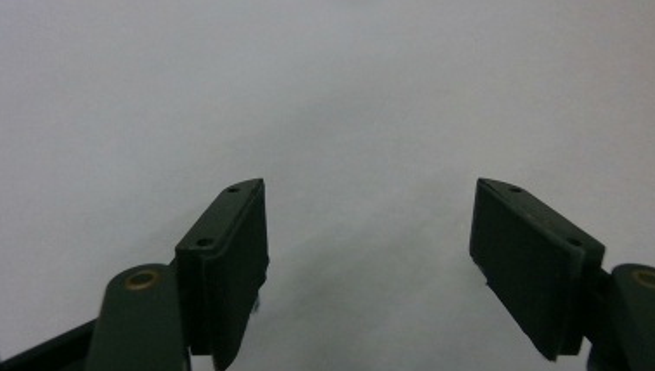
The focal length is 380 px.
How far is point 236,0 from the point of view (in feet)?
0.595

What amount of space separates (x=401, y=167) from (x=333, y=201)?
0.028 m

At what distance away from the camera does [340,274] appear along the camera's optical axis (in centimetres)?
12.4

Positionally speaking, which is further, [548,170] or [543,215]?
[548,170]

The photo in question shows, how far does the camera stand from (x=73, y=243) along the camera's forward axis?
13.6cm

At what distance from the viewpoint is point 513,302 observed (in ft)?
0.268

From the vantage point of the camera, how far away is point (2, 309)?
0.129m

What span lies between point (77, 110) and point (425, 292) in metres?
0.158

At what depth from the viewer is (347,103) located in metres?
0.152

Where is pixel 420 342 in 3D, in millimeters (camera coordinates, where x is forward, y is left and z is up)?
(113, -28, -47)

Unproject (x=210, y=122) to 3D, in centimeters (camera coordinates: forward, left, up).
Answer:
(15.3, 4.7, 2.6)

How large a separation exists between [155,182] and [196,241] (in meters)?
0.085

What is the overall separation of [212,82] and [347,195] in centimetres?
7.8

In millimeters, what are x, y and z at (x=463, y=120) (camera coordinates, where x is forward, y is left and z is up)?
(144, -53, 25)

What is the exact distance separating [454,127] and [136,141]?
126 millimetres

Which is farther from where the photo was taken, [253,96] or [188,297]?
[253,96]

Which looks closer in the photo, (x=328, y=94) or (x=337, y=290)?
(x=337, y=290)

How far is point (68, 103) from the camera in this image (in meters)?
0.163

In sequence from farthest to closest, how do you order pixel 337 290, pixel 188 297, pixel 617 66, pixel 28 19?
pixel 28 19 → pixel 617 66 → pixel 337 290 → pixel 188 297

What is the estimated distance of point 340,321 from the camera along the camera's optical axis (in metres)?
0.118

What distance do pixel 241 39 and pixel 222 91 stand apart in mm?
30

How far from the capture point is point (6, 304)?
0.129 meters

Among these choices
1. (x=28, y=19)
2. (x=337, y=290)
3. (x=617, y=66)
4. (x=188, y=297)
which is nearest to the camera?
(x=188, y=297)
